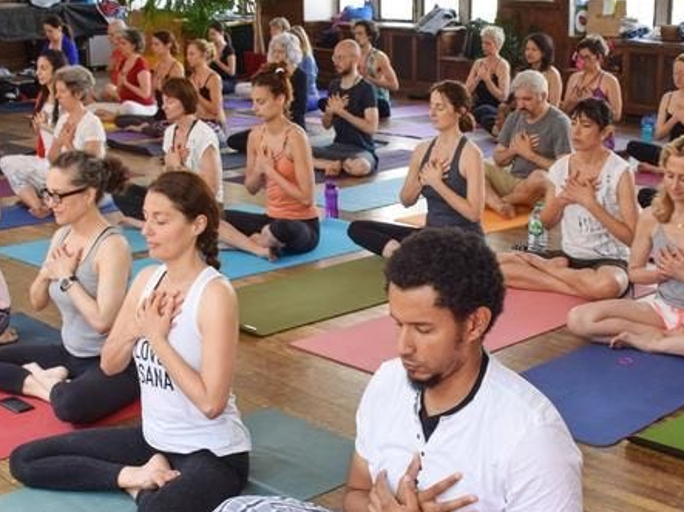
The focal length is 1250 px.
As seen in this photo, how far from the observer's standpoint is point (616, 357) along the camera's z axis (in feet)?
16.0

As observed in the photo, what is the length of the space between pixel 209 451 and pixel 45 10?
12.4m

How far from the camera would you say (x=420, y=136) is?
10812 millimetres

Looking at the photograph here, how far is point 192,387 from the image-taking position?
129 inches

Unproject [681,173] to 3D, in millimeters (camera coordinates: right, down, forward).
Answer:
(1256, -305, 4604)

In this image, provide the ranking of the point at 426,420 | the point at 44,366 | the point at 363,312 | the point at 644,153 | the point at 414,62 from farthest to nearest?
the point at 414,62 → the point at 644,153 → the point at 363,312 → the point at 44,366 → the point at 426,420

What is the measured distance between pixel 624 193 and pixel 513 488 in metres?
3.40

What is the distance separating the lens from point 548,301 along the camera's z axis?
567 cm

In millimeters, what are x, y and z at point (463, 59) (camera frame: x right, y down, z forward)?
(1258, -2026, 12930)

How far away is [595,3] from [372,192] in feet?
15.3

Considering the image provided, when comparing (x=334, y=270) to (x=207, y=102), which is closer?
(x=334, y=270)

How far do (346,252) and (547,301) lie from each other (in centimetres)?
142

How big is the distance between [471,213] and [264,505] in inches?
130

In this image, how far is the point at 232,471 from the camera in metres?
3.48

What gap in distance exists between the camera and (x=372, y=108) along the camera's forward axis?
8919mm

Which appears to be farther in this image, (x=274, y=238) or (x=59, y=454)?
(x=274, y=238)

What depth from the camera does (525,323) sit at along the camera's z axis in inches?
211

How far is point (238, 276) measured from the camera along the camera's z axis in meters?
6.23

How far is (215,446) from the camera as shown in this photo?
3.46 metres

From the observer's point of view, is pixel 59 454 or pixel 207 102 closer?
pixel 59 454

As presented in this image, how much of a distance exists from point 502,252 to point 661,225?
1.78 metres

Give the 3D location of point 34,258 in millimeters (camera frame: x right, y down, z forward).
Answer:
(-1610, 13, 6636)

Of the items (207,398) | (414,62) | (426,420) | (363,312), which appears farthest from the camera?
(414,62)
